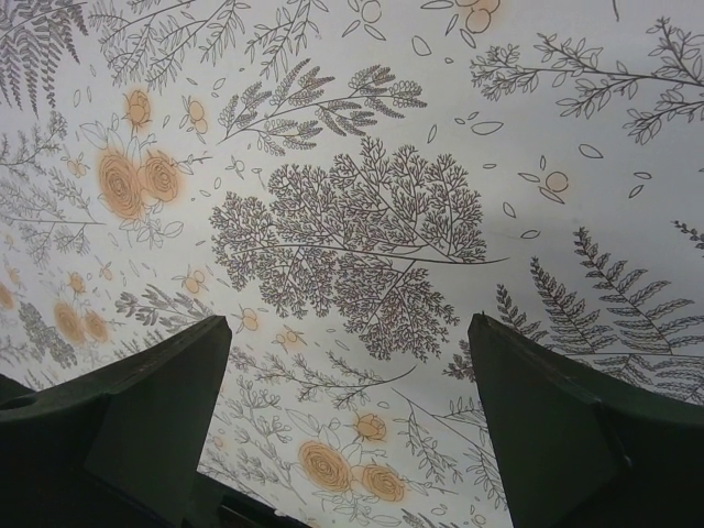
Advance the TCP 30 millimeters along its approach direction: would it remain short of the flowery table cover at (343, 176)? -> yes
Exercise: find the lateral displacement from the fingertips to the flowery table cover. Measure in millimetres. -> left by 3 millimeters
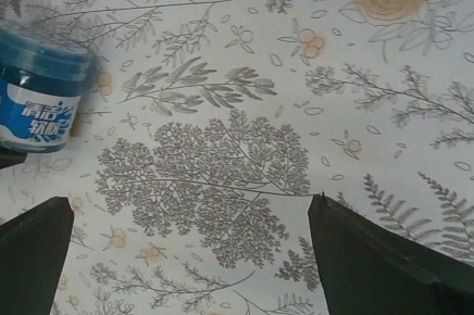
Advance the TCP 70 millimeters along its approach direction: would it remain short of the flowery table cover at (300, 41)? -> yes
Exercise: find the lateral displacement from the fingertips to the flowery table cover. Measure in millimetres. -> right by 65 millimeters
